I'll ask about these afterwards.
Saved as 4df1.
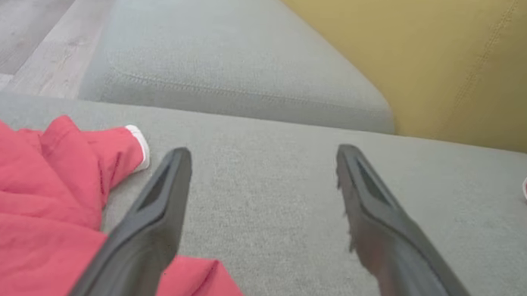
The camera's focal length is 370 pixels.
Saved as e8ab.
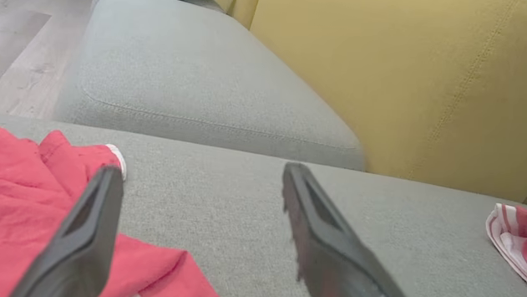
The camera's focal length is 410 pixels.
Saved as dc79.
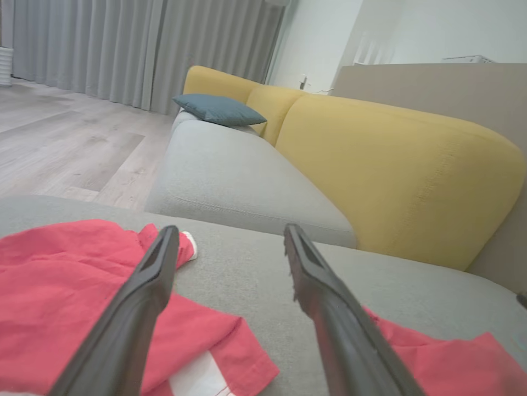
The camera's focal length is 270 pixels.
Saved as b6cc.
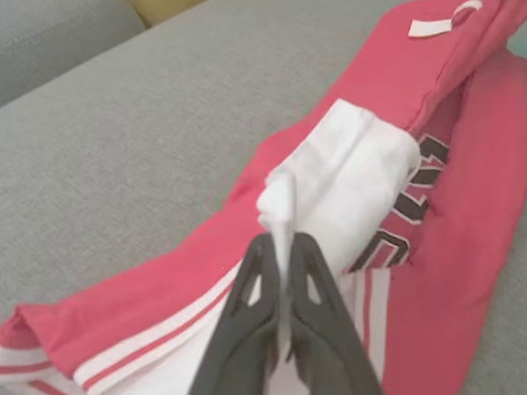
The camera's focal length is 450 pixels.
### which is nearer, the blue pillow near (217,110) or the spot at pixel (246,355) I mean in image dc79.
spot at pixel (246,355)

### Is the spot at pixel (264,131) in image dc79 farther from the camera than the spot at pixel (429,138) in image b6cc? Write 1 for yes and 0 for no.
1

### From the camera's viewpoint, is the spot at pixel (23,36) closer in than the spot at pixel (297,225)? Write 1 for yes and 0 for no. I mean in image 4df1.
0

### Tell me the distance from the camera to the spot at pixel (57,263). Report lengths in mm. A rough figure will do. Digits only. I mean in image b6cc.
247

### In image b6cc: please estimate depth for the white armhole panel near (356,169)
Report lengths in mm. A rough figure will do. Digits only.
156

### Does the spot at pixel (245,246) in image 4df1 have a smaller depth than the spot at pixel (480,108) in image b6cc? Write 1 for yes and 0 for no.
1

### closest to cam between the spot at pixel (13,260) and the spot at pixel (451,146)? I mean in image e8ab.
spot at pixel (13,260)

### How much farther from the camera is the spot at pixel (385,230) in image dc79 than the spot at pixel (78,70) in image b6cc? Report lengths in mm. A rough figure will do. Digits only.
339

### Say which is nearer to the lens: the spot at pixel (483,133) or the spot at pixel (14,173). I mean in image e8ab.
spot at pixel (14,173)

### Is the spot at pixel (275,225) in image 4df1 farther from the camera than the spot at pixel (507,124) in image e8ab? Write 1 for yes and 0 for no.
0

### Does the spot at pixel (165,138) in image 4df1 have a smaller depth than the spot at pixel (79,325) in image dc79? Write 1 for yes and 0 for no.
0

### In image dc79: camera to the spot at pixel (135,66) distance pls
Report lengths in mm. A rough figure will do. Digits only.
3173

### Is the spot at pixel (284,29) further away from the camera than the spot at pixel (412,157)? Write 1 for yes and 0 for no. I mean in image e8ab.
1

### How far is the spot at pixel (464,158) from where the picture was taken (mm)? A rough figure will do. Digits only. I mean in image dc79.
656

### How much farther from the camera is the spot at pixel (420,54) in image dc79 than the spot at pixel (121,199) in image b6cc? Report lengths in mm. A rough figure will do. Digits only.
1306

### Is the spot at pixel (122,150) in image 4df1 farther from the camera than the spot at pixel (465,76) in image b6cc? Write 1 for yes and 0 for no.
0

